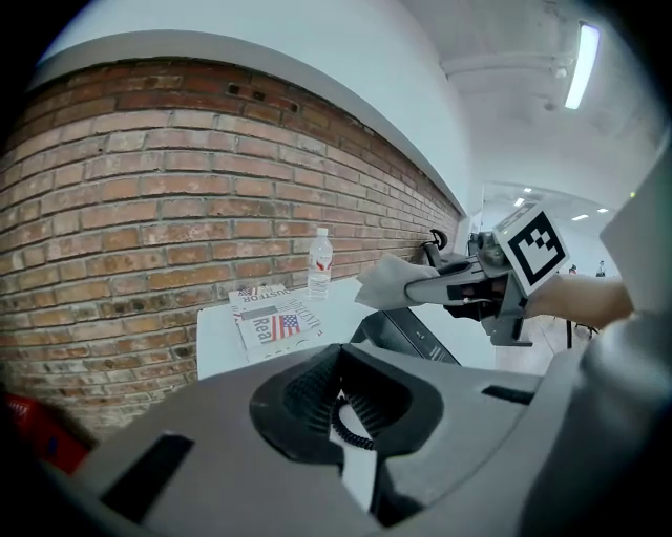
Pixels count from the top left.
Input: Give me the direct distance from the surface at x=238, y=137 to the surface at x=334, y=142.
Output: about 340 mm
Input: What's the z-distance of the surface at x=260, y=215 from the camera?
Output: about 424 mm
Input: Please compute the straight-line distance between the surface at x=242, y=323 and the surface at x=461, y=263.
Output: about 407 mm
Input: How much larger is the depth of the surface at x=340, y=137 than that of the surface at x=238, y=137?
Output: about 200 mm
Input: Does the surface at x=461, y=263 fall at a range of less than 100 mm from the camera? Reply YES or NO.
Output: NO
Input: Could you estimate how far the surface at x=334, y=142 is from the camera?
Output: about 505 mm
Input: If I'm looking through this camera, how far away is the surface at x=395, y=172?
Output: about 787 mm
